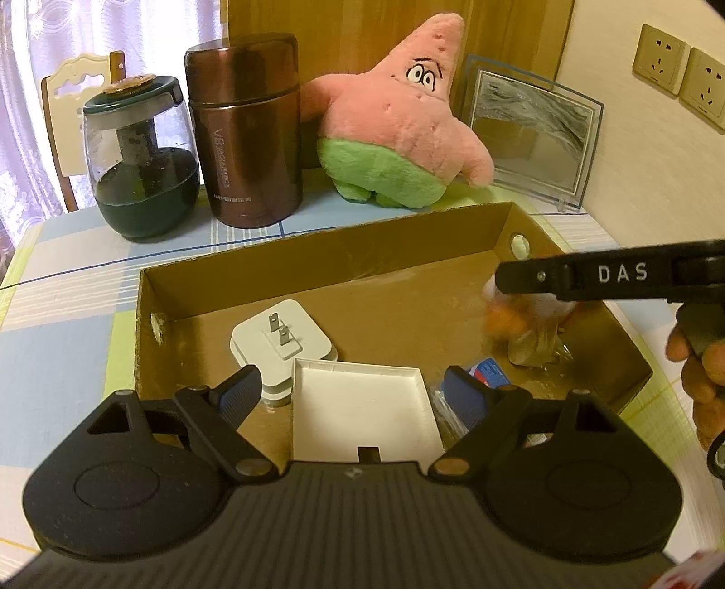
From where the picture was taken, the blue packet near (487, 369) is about 21.3 cm away.
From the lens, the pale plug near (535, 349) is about 22.4 cm away.
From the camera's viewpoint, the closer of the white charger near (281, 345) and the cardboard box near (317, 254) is the white charger.
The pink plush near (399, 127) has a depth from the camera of 29.4 cm.
